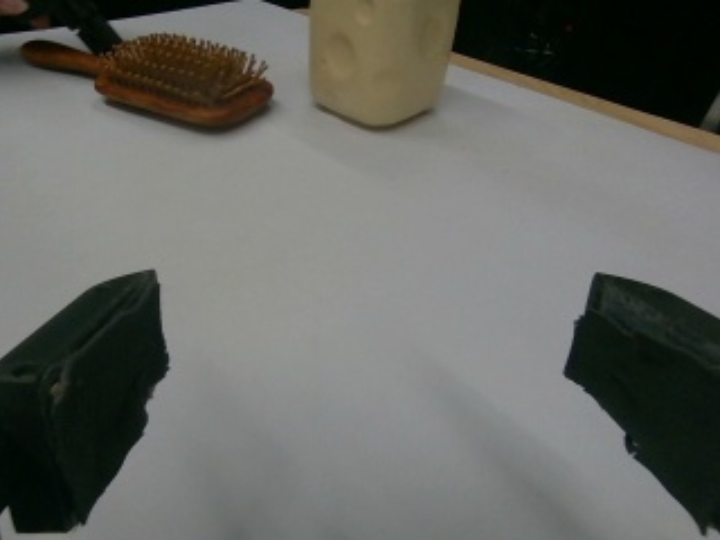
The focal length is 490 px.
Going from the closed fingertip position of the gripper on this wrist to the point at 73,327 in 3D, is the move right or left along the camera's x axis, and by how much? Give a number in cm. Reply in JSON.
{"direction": "left", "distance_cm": 3.9}

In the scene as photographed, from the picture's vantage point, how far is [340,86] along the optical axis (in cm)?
34.4

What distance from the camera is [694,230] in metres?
0.29

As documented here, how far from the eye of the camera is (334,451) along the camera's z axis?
16.1cm

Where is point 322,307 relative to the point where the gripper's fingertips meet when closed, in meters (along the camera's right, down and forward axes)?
(-0.016, 0.010, 0.099)

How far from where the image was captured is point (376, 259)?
0.24 meters

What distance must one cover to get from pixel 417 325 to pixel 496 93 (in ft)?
0.98

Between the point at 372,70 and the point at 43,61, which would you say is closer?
the point at 372,70

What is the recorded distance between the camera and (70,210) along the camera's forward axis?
25.0cm

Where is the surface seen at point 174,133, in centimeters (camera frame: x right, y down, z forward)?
(-12.8, -9.4, 32.7)

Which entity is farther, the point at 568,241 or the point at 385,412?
the point at 568,241

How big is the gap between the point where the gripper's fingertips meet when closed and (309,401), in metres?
0.08

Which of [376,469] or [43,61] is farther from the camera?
[43,61]

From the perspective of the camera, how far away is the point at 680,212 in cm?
30.0

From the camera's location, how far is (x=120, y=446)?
0.235ft

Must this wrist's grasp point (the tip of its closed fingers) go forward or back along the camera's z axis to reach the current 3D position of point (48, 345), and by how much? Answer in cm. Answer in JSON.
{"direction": "back", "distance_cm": 5.1}

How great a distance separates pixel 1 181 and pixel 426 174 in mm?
253

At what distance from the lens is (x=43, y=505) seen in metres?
0.06

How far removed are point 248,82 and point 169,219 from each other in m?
0.14

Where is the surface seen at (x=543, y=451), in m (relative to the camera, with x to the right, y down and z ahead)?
(0.061, 0.061, 0.170)

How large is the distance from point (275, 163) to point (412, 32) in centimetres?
12.0

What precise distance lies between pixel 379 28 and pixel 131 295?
27.9cm

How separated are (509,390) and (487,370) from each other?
0.43 inches

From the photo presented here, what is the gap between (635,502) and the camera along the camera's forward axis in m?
0.16

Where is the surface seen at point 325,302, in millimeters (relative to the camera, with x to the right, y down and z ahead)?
(-16, 14, 215)

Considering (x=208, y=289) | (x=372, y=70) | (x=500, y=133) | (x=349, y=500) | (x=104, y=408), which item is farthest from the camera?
(x=500, y=133)

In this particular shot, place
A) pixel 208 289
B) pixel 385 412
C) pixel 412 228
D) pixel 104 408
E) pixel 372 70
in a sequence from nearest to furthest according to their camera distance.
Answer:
pixel 104 408 < pixel 385 412 < pixel 208 289 < pixel 412 228 < pixel 372 70
